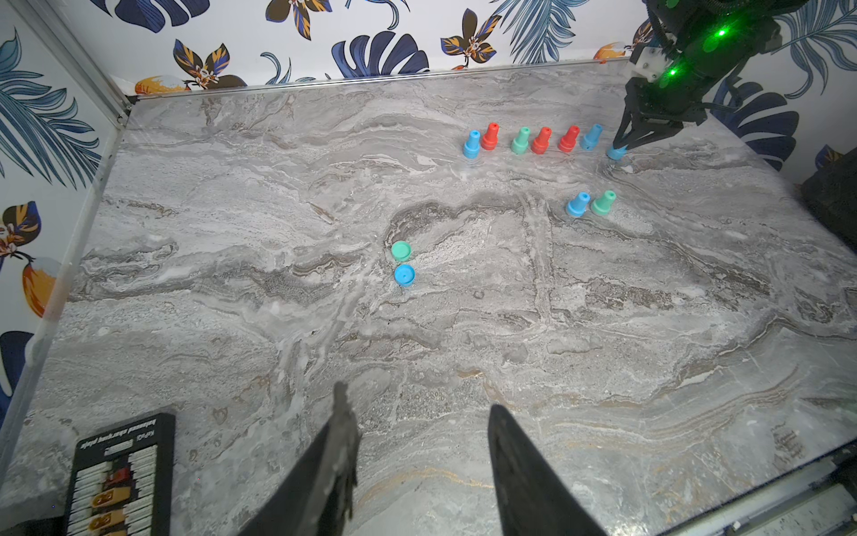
The blue cap at column 404, row 275 — how far ahead of the fingertips along the approach axis? Answer: About 266mm
The loose blue stamp at column 577, row 204 — how far ahead of the fingertips along the approach axis? Answer: About 363mm
Give the horizontal offset in the image from the fingertips to the blue cap at column 404, row 275. Answer: Left: 22mm
Quick one: lateral offset from the jaws to the loose blue stamp at column 577, row 204? Answer: Right: 230mm
